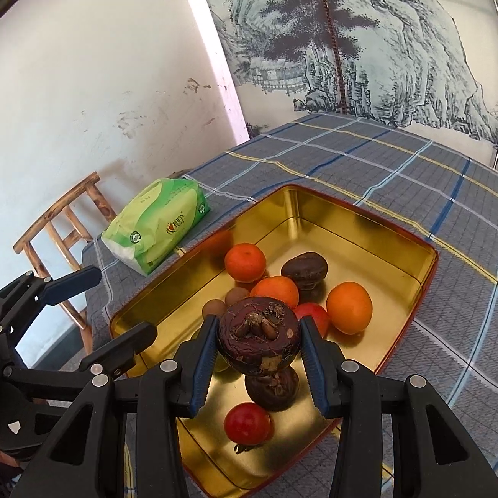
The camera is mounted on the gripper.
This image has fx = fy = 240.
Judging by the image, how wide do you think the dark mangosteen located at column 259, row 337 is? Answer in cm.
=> Roughly 3.9 cm
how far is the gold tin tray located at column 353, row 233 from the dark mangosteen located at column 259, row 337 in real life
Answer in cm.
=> Roughly 16.2 cm
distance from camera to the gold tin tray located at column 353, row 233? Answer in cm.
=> Roughly 22.2 cm
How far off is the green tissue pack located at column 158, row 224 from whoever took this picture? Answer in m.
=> Roughly 0.263 m
